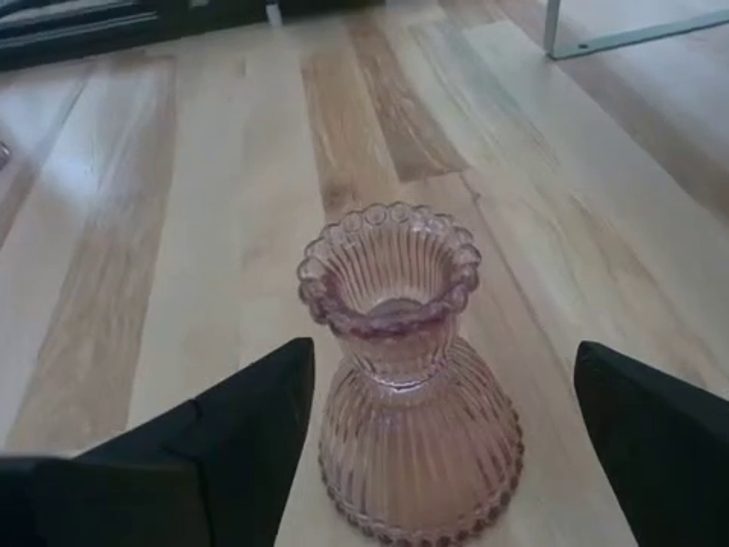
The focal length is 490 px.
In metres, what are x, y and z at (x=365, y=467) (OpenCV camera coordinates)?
(0.000, 0.056, 0.144)

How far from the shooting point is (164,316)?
0.23m

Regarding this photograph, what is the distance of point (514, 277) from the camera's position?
21.1cm

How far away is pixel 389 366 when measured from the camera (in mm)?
117

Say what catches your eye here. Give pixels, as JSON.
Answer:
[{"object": "pink glass candle holder", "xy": [403, 382]}]

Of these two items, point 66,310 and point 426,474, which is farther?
point 66,310

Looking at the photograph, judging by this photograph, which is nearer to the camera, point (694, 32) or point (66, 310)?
point (66, 310)

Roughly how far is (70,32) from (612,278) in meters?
0.51

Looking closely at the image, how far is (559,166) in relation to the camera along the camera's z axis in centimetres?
25.7

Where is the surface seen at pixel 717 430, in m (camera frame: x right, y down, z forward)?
(0.046, 0.021, 0.061)

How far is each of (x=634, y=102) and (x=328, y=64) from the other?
221 mm

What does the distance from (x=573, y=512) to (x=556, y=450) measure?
0.02 meters

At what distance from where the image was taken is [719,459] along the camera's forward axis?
0.06 metres

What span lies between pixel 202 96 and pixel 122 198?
0.391ft

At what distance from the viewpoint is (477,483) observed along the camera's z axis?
0.473ft

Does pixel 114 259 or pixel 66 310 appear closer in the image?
pixel 66 310

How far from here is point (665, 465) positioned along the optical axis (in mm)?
70

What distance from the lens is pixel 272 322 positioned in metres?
0.21
